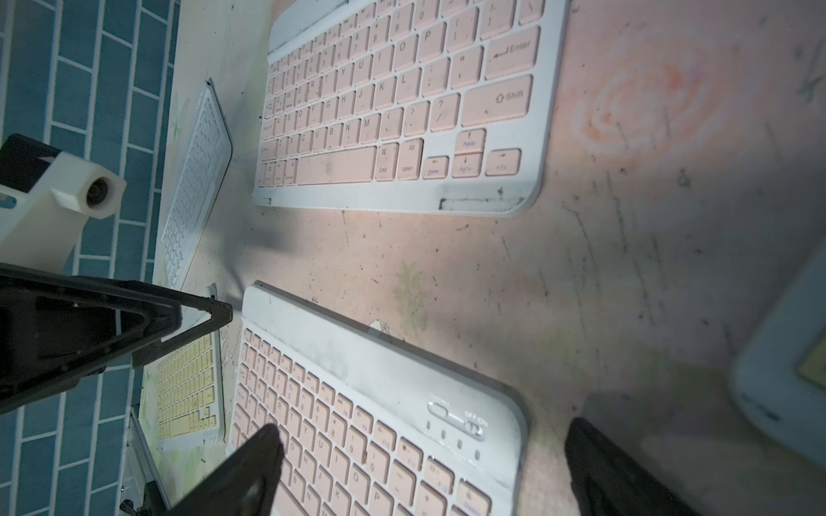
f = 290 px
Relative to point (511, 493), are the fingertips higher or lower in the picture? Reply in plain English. In the picture, the fingertips appear higher than point (511, 493).
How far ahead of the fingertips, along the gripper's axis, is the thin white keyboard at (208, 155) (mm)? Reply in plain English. Ignoring sideways offset, the thin white keyboard at (208, 155) is ahead of the fingertips along the gripper's axis by 307 mm.
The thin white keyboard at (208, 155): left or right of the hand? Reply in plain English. Aligning the TCP with the thin white keyboard at (208, 155) requires a shift to the left.
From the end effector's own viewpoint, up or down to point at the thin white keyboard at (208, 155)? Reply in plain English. The gripper, to aim squarely at the thin white keyboard at (208, 155), must move in the image up.
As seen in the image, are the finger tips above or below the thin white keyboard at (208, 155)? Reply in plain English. In the image, the finger tips are below the thin white keyboard at (208, 155).
